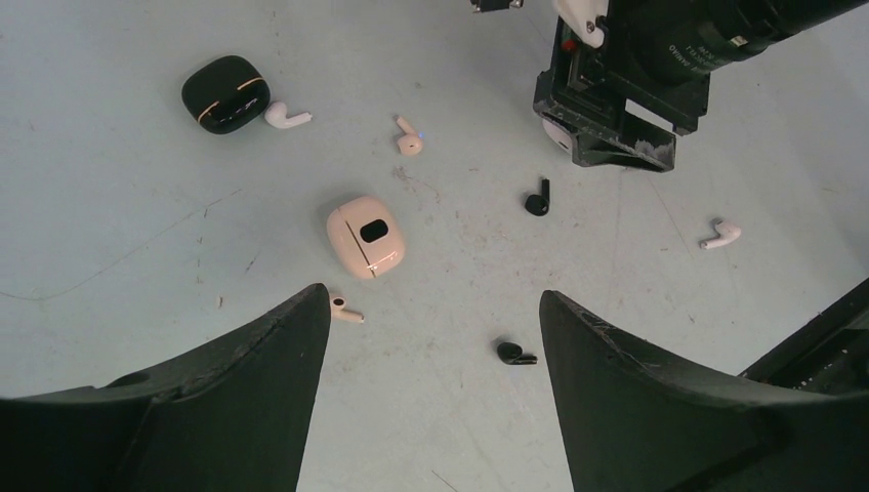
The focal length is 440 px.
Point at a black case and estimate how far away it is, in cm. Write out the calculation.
Position in the image: (225, 94)
Edges: (193, 117), (258, 73)
Apparent span = √((258 − 193)² + (117 − 73)²) = 78 px
True span ≈ 5.2 cm
Distance = focal length × true span / apparent span = 440 × 5.2 / 78 = 29.3 cm
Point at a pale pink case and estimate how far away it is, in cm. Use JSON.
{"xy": [366, 237], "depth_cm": 29.2}
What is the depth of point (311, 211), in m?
0.31
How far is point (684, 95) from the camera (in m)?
0.23
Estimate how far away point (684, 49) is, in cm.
20.3
